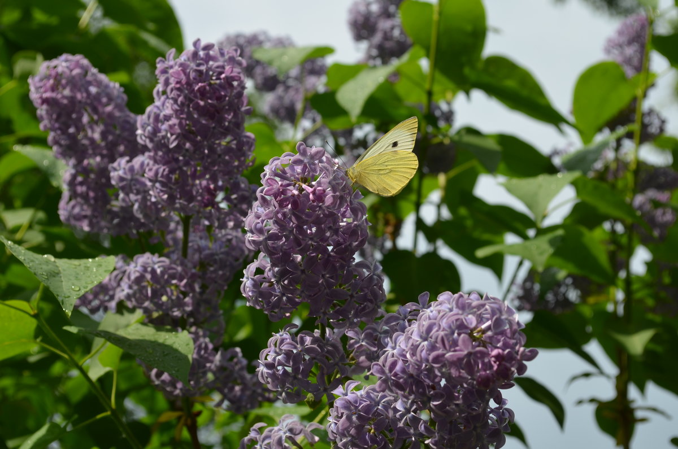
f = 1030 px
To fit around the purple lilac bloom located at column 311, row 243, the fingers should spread 6.1 centimetres.
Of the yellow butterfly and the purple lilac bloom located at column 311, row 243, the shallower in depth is the purple lilac bloom.
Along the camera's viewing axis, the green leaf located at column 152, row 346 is 40.2 centimetres out.
